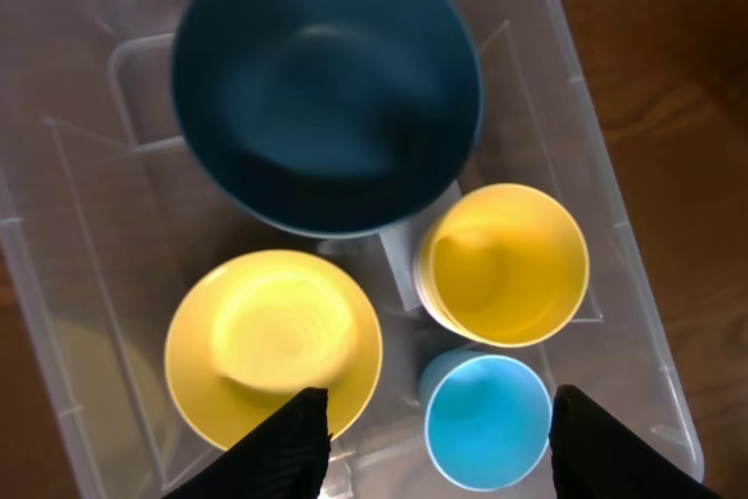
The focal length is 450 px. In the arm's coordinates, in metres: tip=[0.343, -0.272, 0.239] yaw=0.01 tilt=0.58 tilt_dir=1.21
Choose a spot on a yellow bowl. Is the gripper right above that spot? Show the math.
Yellow bowl: at (274, 333)
Where the gripper would land: (356, 325)
Gap right in the image ≈ -0.053 m
Gap up in the image ≈ -0.006 m
Image right, in the arm's axes = (cos(yaw), sin(yaw)) = (cos(0.01), sin(0.01)) = (1.000, 0.010)
Image up, in the arm's axes = (-sin(yaw), cos(yaw)) = (-0.010, 1.000)
Move = gap right × image right + gap up × image up = -0.053 × (1.000, 0.010) + (-0.006) × (-0.010, 1.000) = (-0.053, -0.007) m
Target = tip + move = (0.343, -0.272) + (-0.053, -0.007) = (0.290, -0.279) m
Distance to move = √((-0.053)² + (-0.007)²) = 0.053 m
Lined up (within 0.02 m)? 0.053 ≥ 0.02, so no
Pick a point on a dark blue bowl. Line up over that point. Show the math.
Dark blue bowl: at (326, 88)
Where the gripper would land: (356, 325)
Gap right in the image ≈ -0.024 m
Gap up in the image ≈ 0.163 m
Image right, in the arm's axes = (cos(yaw), sin(yaw)) = (cos(0.01), sin(0.01)) = (1.000, 0.010)
Image up, in the arm's axes = (-sin(yaw), cos(yaw)) = (-0.010, 1.000)
Move = gap right × image right + gap up × image up = -0.024 × (1.000, 0.010) + 0.163 × (-0.010, 1.000) = (-0.026, 0.163) m
Target = tip + move = (0.343, -0.272) + (-0.026, 0.163) = (0.317, -0.109) m
Distance to move = √((-0.026)² + 0.163²) = 0.165 m
Lined up to begin with (within 0.02 m)? 0.165 ≥ 0.02, so no
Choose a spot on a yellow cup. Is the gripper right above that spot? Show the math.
Yellow cup: at (502, 261)
Where the gripper would land: (356, 325)
Gap right in the image ≈ 0.087 m
Gap up in the image ≈ 0.042 m
Image right, in the arm's axes = (cos(yaw), sin(yaw)) = (cos(0.01), sin(0.01)) = (1.000, 0.010)
Image up, in the arm's axes = (-sin(yaw), cos(yaw)) = (-0.010, 1.000)
Move = gap right × image right + gap up × image up = 0.087 × (1.000, 0.010) + 0.042 × (-0.010, 1.000) = (0.087, 0.043) m
Target = tip + move = (0.343, -0.272) + (0.087, 0.043) = (0.430, -0.229) m
Distance to move = √(0.087² + 0.043²) = 0.097 m
Lined up (within 0.02 m)? 0.097 ≥ 0.02, so no
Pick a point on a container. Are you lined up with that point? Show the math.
Container: at (119, 226)
Where the gripper would land: (356, 325)
Gap right in the image ≈ -0.160 m
Gap up in the image ≈ 0.066 m
Image right, in the arm's axes = (cos(yaw), sin(yaw)) = (cos(0.01), sin(0.01)) = (1.000, 0.010)
Image up, in the arm's axes = (-sin(yaw), cos(yaw)) = (-0.010, 1.000)
Move = gap right × image right + gap up × image up = -0.160 × (1.000, 0.010) + 0.066 × (-0.010, 1.000) = (-0.161, 0.064) m
Target = tip + move = (0.343, -0.272) + (-0.161, 0.064) = (0.182, -0.208) m
Distance to move = √((-0.161)² + 0.064²) = 0.173 m
Lined up (within 0.02 m)? 0.173 ≥ 0.02, so no
